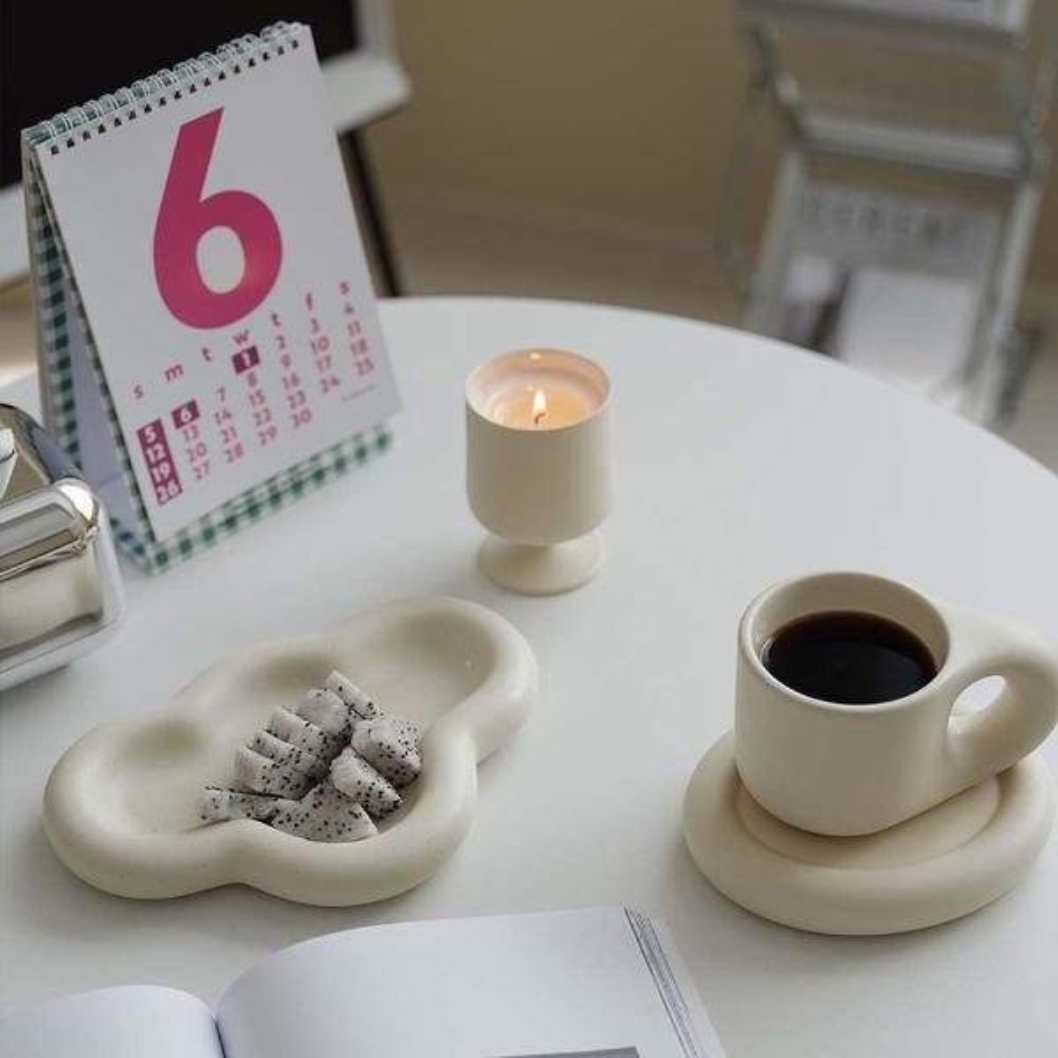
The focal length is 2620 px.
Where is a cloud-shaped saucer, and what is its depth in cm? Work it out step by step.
Pixel: (235, 699)
Edge pixels: (55, 847), (535, 674)
Size in the image = √((535 - 55)² + (847 - 674)²) = 510 px
Real size ≈ 19.4 cm
Distance = focal length · real size / size in the image = 2620 · 19.4 / 510 = 99.7 cm
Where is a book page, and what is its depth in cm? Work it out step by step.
Pixel: (457, 993)
Edge pixels: (221, 1000), (658, 990)
Size in the image = √((658 - 221)² + (1000 - 990)²) = 437 px
Real size ≈ 15.0 cm
Distance = focal length · real size / size in the image = 2620 · 15.0 / 437 = 89.9 cm
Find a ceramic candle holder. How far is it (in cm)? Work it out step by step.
Pixel: (540, 468)
Edge pixels: (536, 350), (542, 593)
Size in the image = √((542 - 536)² + (593 - 350)²) = 243 px
Real size ≈ 9.9 cm
Distance = focal length · real size / size in the image = 2620 · 9.9 / 243 = 106.7 cm
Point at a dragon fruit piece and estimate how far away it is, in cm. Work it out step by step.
Pixel: (325, 817)
Edge pixels: (275, 815), (374, 826)
Size in the image = √((374 - 275)² + (826 - 815)²) = 100 px
Real size ≈ 3.6 cm
Distance = focal length · real size / size in the image = 2620 · 3.6 / 100 = 94.3 cm
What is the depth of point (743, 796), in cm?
96.1
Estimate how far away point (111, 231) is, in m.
1.059
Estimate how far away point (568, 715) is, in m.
1.024
